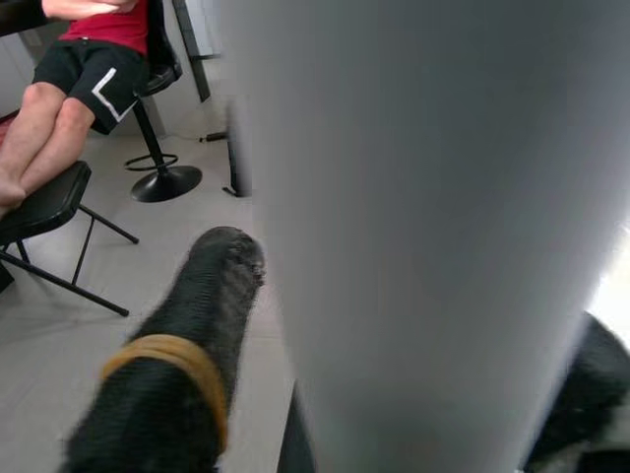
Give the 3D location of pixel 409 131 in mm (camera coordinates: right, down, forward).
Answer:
(11, -11, 45)

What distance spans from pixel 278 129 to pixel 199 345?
0.04m

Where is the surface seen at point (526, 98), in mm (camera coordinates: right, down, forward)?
(27, -16, 50)

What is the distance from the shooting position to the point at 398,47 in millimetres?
41

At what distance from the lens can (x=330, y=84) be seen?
4.3 centimetres

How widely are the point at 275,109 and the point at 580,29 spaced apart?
51mm

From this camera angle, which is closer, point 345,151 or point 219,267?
point 345,151

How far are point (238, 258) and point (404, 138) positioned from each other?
49 mm

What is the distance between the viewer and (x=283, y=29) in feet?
0.14

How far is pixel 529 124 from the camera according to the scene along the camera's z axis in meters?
0.05

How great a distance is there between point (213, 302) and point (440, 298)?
0.126 ft

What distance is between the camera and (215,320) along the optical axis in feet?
0.22

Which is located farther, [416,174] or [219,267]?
[219,267]

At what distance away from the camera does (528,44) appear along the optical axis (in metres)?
0.06

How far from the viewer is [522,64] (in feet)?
0.18

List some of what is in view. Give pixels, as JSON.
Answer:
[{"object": "person", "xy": [83, 69]}]

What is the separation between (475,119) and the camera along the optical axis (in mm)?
44
